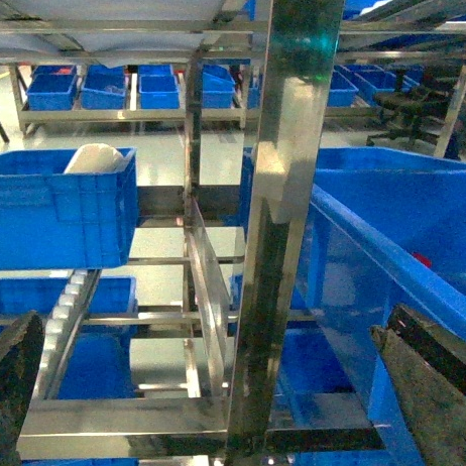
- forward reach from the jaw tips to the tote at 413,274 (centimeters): 15.2
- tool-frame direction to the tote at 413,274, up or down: down
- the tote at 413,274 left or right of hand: right
